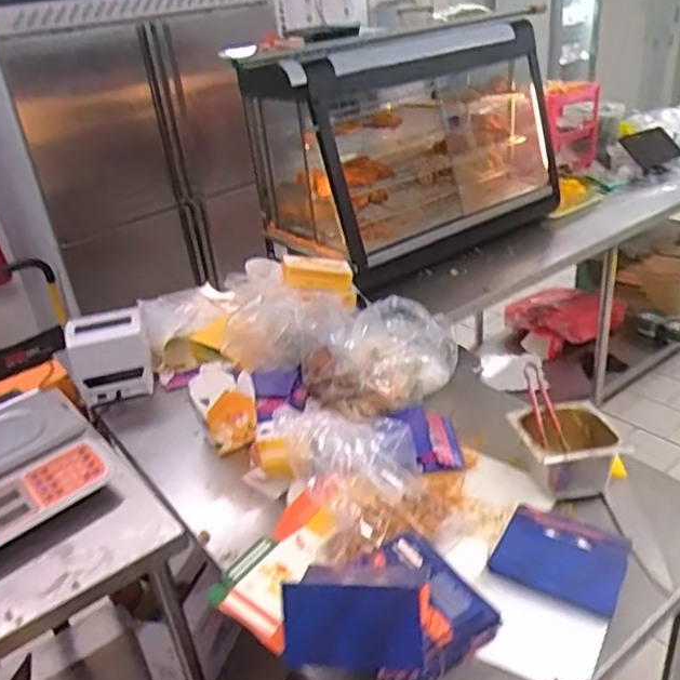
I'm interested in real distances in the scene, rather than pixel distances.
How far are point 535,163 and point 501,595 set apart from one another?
187.7 cm

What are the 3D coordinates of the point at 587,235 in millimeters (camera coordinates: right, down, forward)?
(880, -373, 2351)

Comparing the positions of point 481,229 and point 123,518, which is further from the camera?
point 481,229

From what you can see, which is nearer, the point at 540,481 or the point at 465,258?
the point at 540,481

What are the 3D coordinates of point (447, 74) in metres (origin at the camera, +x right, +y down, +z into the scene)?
(0.367, -0.912, 2.268)

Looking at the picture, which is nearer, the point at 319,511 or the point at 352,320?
the point at 319,511

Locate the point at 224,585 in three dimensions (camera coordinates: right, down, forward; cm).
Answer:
(-18.4, 38.9, 104.5)

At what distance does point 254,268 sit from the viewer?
2052 millimetres

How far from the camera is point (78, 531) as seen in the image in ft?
4.026

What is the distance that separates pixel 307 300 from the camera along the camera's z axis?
1641mm

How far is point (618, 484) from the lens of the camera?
1.145 meters

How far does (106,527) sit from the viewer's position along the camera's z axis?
4.049ft

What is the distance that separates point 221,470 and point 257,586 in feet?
1.234

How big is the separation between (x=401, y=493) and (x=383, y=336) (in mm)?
406

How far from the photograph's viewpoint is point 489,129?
7.840ft

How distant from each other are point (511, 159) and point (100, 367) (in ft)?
5.401

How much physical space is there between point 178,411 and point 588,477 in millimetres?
942

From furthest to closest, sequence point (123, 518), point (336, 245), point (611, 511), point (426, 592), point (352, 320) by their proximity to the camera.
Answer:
point (336, 245)
point (352, 320)
point (123, 518)
point (611, 511)
point (426, 592)

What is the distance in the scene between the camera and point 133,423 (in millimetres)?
1608

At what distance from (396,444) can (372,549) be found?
200 mm

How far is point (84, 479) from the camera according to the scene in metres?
1.270

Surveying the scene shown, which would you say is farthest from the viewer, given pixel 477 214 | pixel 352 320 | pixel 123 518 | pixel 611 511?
pixel 477 214

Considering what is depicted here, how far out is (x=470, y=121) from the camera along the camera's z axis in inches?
93.26
